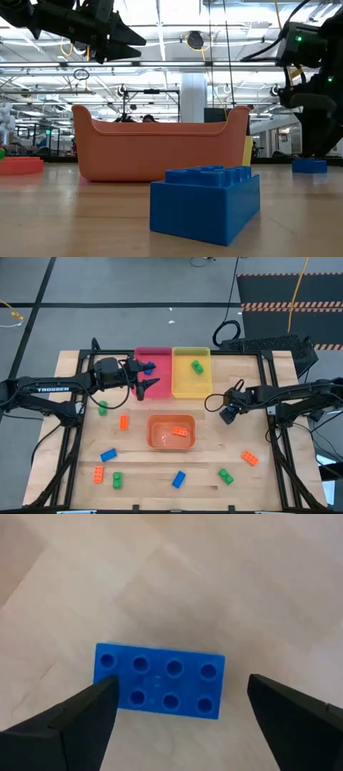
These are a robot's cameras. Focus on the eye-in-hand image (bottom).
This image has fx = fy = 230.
How far does the TCP still need to travel forward to reach the level of the blue block @ <160, 679>? In cm, please.
Answer: 0.5 cm
What lateral offset do the fingertips have to make up to be aligned with the blue block @ <160, 679>? In cm, please.
Answer: left by 1.1 cm
